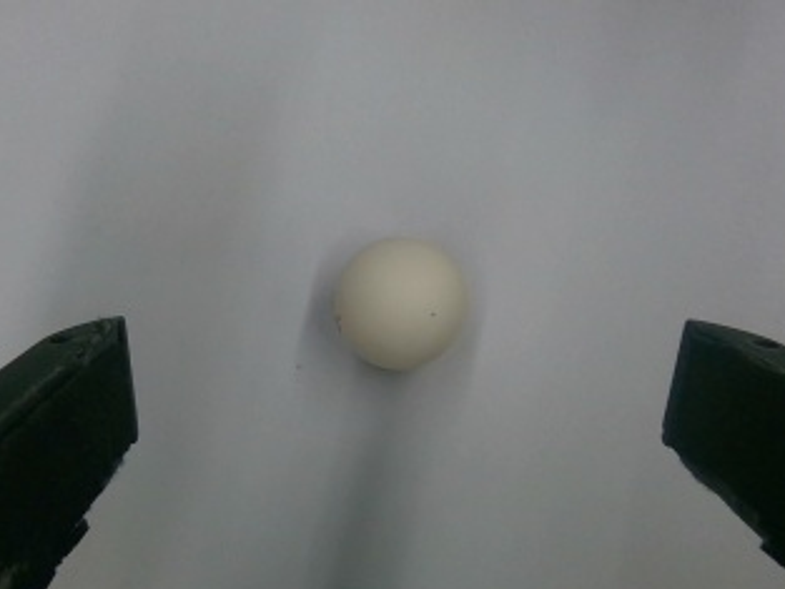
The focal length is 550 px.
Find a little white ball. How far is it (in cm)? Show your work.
Position in the image: (402, 302)
Edges: (351, 351), (447, 255)
Span in pixels = √((447 - 351)² + (351 - 255)²) = 136 px
True span ≈ 4.1 cm
Depth = focal length × true span / span in pixels = 550 × 4.1 / 136 = 16.6 cm
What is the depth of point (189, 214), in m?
0.206
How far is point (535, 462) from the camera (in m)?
0.182
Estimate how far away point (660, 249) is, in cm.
19.1
